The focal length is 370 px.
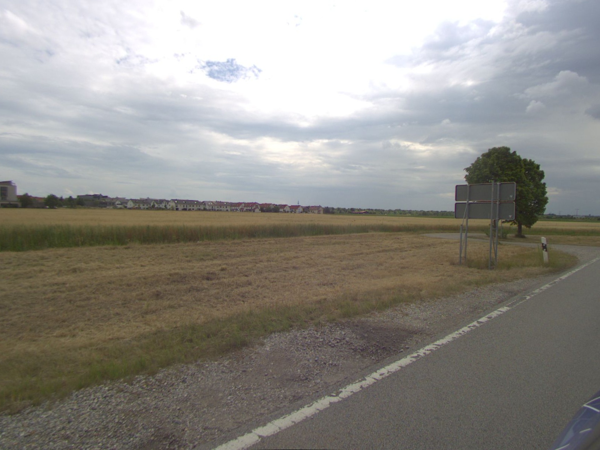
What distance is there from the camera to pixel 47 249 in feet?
45.7

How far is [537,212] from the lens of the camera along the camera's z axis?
39.9 m

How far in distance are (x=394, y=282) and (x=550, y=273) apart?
5178mm

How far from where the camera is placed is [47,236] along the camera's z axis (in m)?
15.4

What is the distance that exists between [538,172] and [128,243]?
131ft

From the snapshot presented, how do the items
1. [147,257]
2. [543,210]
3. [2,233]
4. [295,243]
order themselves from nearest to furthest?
[147,257]
[2,233]
[295,243]
[543,210]

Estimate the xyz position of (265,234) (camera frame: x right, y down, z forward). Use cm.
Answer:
(-228, 62, 2456)

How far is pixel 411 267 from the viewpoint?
1256 centimetres

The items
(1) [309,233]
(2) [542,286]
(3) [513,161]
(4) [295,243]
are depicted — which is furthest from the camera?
(3) [513,161]

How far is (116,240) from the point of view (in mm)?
17055

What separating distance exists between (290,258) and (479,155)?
96.0 ft

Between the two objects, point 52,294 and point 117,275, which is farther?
point 117,275

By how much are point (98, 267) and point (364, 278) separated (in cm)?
745

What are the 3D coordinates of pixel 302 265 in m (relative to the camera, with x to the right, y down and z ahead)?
(0.08, 1.27, 12.12)

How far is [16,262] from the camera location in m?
10.6

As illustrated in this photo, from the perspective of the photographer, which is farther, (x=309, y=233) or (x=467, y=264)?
(x=309, y=233)

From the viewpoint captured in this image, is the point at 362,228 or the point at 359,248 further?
the point at 362,228

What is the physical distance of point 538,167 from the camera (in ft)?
129

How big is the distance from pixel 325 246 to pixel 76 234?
444 inches

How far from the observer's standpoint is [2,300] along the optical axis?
260 inches

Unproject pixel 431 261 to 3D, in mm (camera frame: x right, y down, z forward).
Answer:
(4883, 1311, 13899)

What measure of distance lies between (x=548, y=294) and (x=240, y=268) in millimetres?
7551

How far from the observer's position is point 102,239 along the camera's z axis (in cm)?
1678
